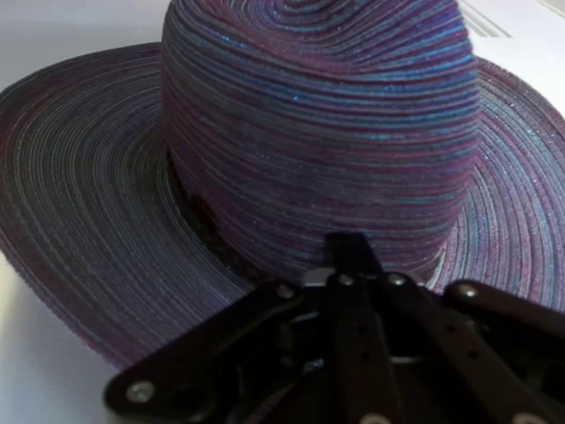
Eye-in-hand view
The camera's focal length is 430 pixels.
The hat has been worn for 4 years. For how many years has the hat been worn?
The hat has been worn for 4 years.
Which is nearer in depth, point <293, 403> or point <233, 83>?
Point <293, 403>
I want to know how far the striped hat near <306, 165> is from the camera.
16.1 cm
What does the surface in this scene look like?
A plain white surface
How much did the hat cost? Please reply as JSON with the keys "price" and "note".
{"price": null, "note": "The photo doesn't show what the hat cost, so I can't tell."}
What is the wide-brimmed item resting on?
The hat is resting on a white surface.
